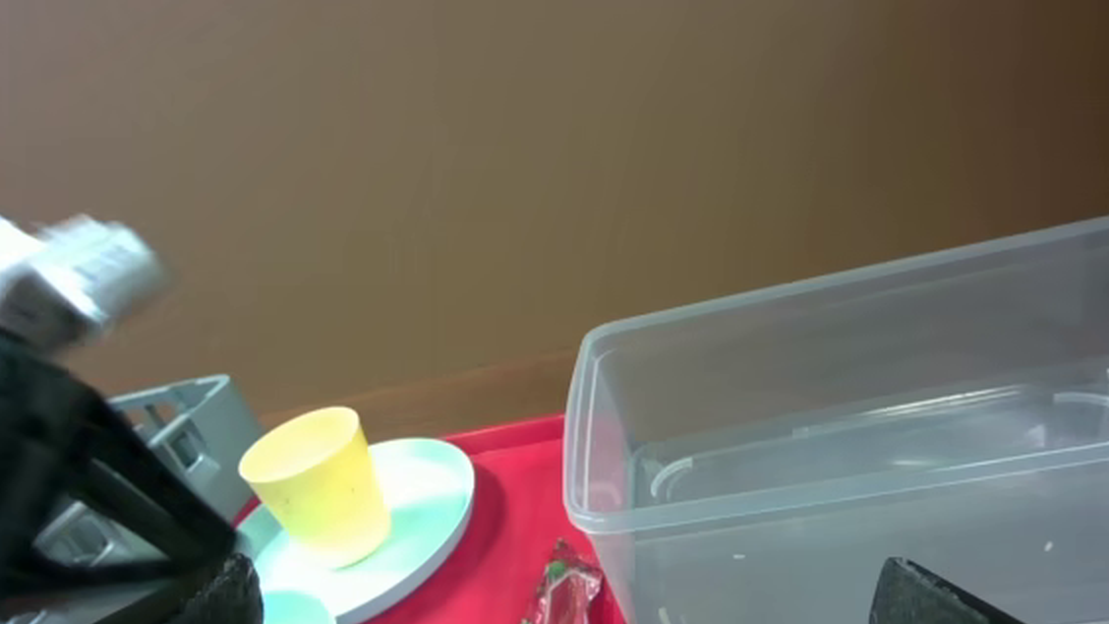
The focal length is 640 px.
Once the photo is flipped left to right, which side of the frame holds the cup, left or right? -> right
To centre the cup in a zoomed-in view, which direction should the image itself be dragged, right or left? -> right
